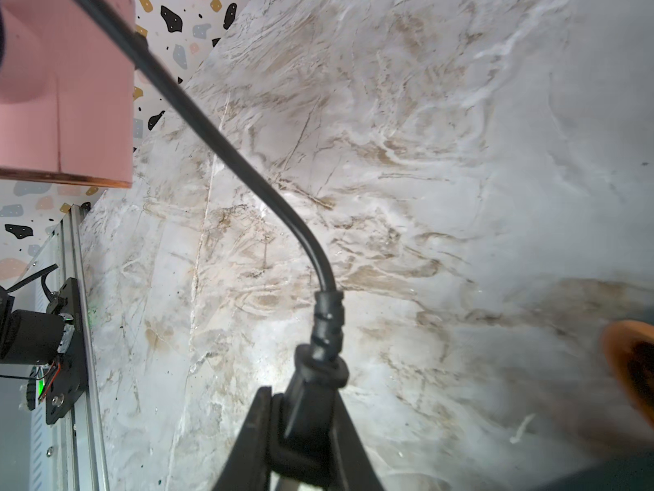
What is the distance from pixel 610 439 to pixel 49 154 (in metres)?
0.278

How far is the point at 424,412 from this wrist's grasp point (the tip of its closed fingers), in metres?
0.110

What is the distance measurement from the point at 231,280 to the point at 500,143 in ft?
0.814

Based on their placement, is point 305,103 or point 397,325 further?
point 305,103

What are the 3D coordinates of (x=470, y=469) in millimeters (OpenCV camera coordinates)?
(74, 110, 155)

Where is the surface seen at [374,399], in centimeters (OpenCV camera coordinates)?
(3.0, 9.3, 18.4)

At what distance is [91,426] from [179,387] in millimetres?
142

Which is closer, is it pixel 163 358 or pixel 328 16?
pixel 163 358

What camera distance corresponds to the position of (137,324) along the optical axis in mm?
310

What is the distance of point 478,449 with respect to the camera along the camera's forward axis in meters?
0.157

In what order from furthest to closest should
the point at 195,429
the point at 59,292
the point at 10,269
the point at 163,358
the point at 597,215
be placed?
1. the point at 10,269
2. the point at 59,292
3. the point at 163,358
4. the point at 195,429
5. the point at 597,215

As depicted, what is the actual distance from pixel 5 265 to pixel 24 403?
340 millimetres

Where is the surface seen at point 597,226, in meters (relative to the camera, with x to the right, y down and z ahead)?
(0.149, -0.010, 0.171)

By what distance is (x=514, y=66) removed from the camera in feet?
0.738

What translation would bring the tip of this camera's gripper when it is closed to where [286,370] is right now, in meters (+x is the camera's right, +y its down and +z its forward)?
(-0.023, 0.041, 0.119)

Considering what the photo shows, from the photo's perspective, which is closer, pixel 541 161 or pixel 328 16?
pixel 541 161

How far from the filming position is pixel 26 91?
0.095 meters

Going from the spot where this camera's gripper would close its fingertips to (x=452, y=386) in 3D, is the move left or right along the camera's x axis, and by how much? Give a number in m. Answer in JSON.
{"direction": "right", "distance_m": 0.082}

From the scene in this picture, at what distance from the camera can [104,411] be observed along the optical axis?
283 millimetres

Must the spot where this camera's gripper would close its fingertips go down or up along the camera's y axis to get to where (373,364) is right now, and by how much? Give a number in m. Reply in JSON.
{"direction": "down", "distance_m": 0.025}

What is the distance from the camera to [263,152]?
31.7cm

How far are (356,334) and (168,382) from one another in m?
0.200

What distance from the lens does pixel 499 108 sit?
0.218 meters

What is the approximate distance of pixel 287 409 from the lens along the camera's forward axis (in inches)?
2.74

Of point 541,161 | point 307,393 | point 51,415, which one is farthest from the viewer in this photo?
point 51,415

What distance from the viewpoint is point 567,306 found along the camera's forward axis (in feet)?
0.538

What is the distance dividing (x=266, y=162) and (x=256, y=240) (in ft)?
0.299
